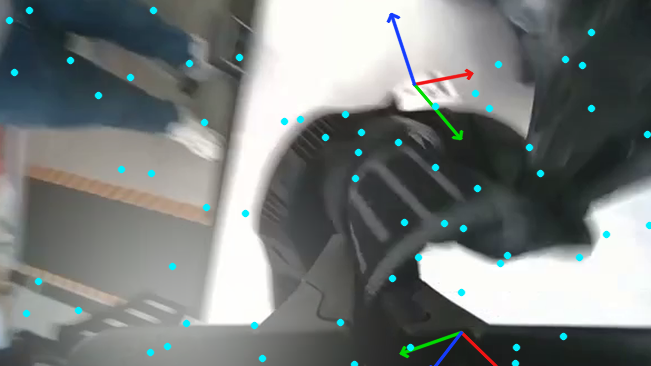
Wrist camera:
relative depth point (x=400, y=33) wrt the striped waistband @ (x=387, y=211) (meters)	0.25
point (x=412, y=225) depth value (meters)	0.09
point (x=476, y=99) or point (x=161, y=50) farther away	point (x=161, y=50)
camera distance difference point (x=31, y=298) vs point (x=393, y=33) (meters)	1.38
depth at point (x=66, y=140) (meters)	1.58
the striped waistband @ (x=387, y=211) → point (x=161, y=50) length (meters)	1.16
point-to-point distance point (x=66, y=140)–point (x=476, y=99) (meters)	1.81
